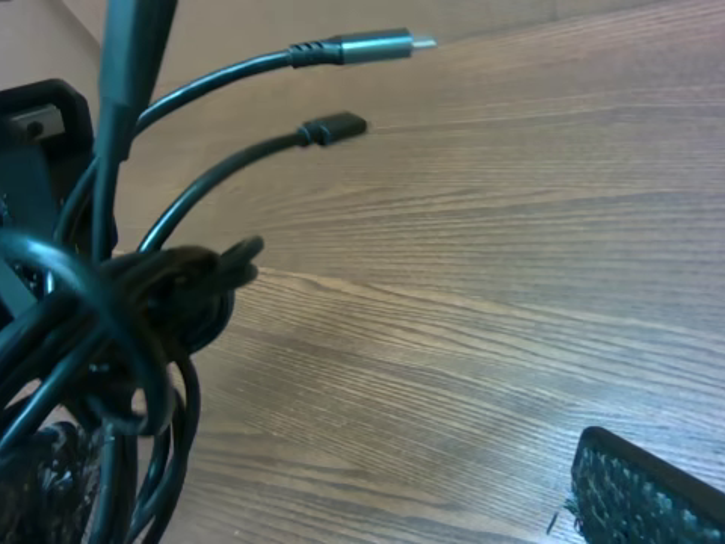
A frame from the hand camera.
Q1. Give the depth of point [30, 58] relative to the camera. [inches] A rough figure will do.
A1. The depth is 33 inches.

Q2. Judging from the image, how far is point [678, 346] from point [570, 479], in inches? A rough figure will do.
A2. Somewhere around 5 inches.

Q3. Quick check: how far is point [30, 58] from point [598, 248], in inches? A rough figure will do.
A3. roughly 38 inches

